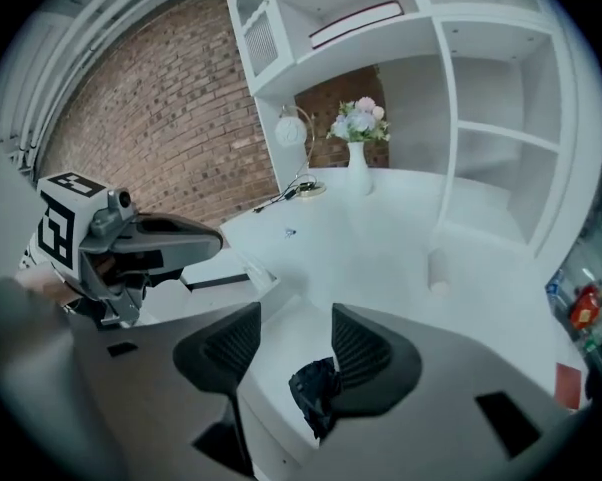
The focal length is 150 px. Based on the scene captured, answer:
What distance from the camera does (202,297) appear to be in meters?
1.30

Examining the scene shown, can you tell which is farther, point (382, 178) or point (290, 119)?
point (382, 178)

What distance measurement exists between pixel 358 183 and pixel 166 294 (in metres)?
1.78

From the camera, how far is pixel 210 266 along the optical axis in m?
1.26

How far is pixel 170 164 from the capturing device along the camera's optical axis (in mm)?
774

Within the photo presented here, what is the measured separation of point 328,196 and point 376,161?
657mm

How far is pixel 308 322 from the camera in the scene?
1.131 feet

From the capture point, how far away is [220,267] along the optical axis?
1.27 m

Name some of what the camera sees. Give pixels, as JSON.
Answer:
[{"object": "umbrella", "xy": [317, 390]}, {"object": "drawer", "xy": [269, 447]}]

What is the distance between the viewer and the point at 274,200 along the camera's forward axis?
0.72 m

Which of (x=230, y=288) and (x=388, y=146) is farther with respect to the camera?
(x=230, y=288)

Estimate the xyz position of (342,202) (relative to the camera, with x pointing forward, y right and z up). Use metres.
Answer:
(0.542, 0.155, 0.141)

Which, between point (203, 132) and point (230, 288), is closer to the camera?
point (203, 132)

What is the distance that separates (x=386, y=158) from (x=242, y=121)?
1.01 metres

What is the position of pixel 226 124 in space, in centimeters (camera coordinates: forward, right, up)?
(72.0, -45.5, 70.3)

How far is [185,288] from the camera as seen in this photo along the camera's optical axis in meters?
1.33

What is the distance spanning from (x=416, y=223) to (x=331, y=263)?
0.875ft

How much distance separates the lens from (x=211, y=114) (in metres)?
0.67
